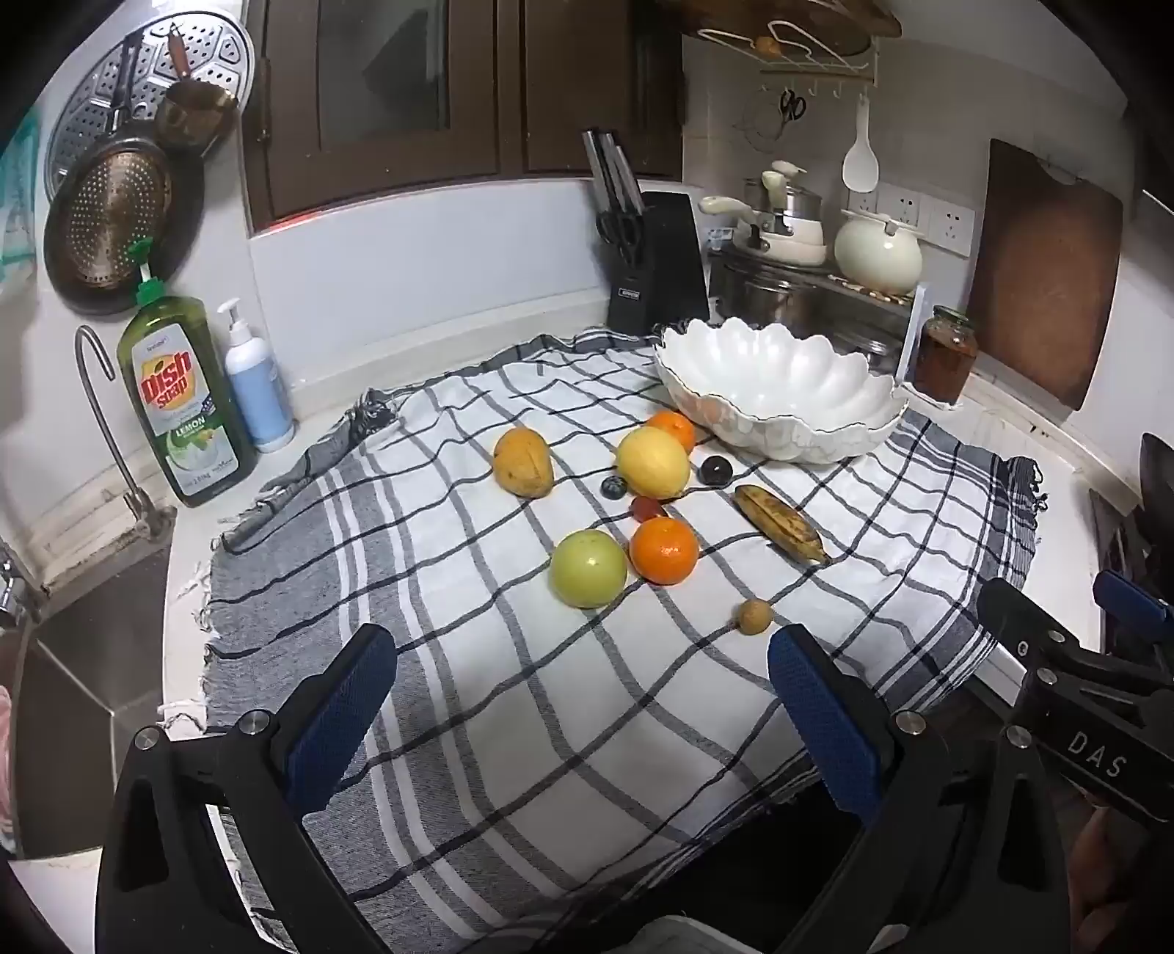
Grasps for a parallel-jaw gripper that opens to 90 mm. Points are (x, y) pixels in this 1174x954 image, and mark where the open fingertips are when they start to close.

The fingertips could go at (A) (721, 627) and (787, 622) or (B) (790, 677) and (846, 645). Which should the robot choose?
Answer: A

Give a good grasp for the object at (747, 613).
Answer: [[723, 608], [782, 635]]

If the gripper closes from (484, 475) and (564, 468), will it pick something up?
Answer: Yes

